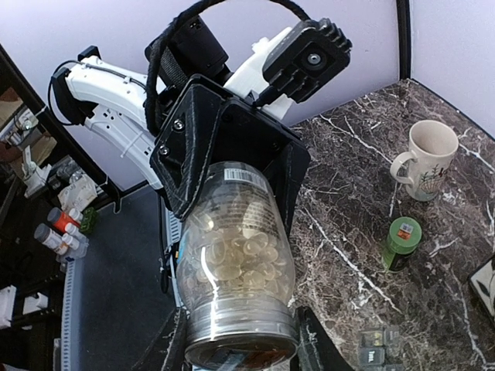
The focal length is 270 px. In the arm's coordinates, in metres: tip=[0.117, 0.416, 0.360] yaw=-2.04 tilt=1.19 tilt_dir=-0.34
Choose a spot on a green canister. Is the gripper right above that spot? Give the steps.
Green canister: at (404, 232)
Where the gripper would land: (241, 320)
Gap right in the image ≈ 0.163 m
Gap up in the image ≈ 0.140 m
Image right, in the arm's axes = (cos(yaw), sin(yaw)) = (cos(-2.04), sin(-2.04)) = (-0.452, -0.892)
Image up, in the arm's axes = (-sin(yaw), cos(yaw)) = (0.892, -0.452)
Move = gap right × image right + gap up × image up = 0.163 × (-0.452, -0.892) + 0.140 × (0.892, -0.452) = (0.051, -0.209) m
Target = tip + move = (0.117, 0.416) + (0.051, -0.209) = (0.168, 0.207) m
Distance to move = √(0.051² + (-0.209)²) = 0.215 m
Lined up (within 0.02 m)? 0.215 ≥ 0.02, so no
